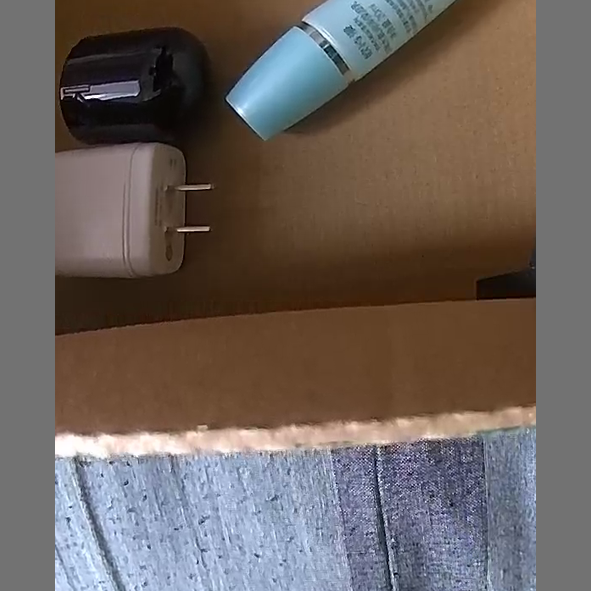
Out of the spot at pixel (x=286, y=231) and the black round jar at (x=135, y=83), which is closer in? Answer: The black round jar at (x=135, y=83).
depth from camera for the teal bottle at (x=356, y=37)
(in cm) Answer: 13.7 cm.
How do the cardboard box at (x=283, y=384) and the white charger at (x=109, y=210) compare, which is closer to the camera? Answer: The cardboard box.
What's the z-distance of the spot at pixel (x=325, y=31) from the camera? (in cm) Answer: 13.8 cm.
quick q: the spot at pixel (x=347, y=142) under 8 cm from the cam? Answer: No.
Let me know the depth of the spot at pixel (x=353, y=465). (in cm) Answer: 17.5 cm.
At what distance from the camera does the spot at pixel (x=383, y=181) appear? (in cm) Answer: 16.3 cm.
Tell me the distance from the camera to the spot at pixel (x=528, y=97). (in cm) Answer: 15.1 cm.
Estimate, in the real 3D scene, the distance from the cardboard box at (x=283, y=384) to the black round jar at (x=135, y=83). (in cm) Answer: 11.4 cm.
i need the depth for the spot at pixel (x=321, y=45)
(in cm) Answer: 13.9 cm.
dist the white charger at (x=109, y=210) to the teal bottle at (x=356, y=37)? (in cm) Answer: 9.0 cm.
